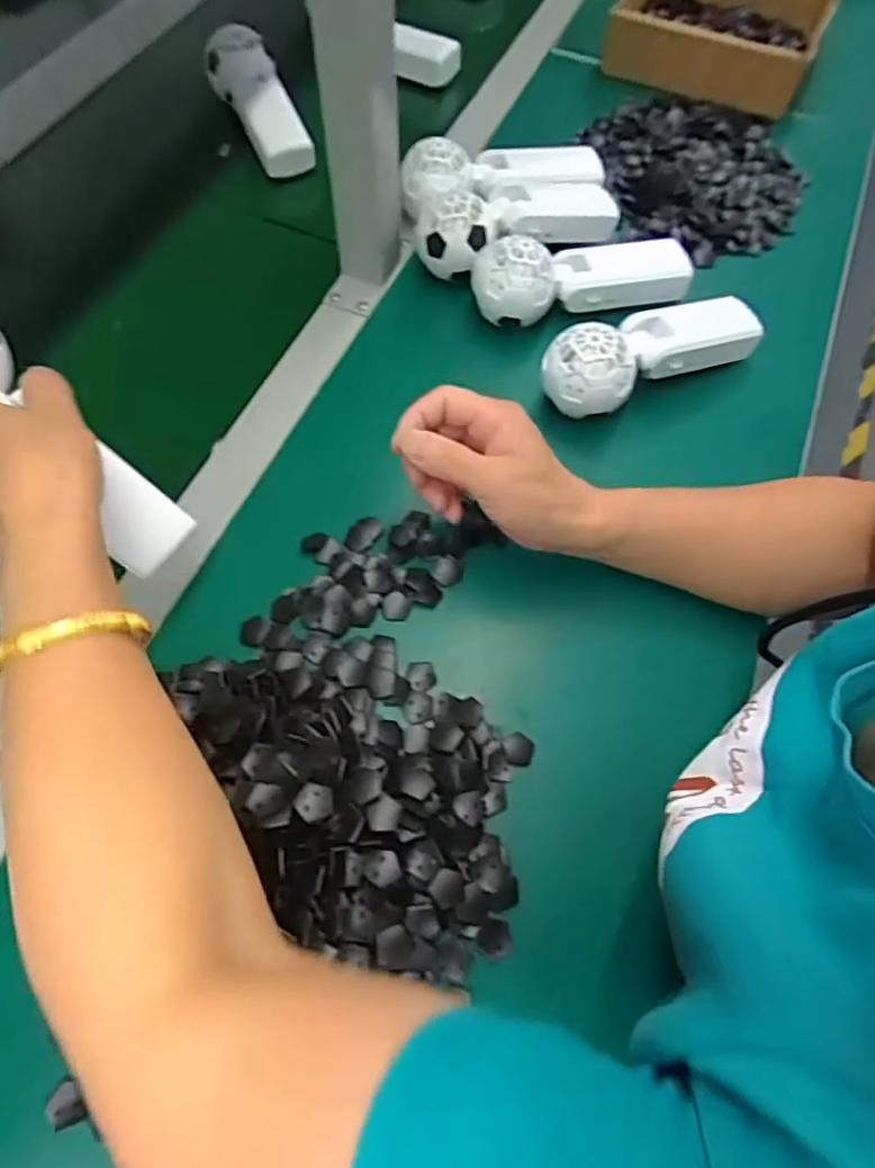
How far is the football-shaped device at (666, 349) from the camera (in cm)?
47.1
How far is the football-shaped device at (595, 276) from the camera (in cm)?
50.3
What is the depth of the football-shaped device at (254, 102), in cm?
60.7
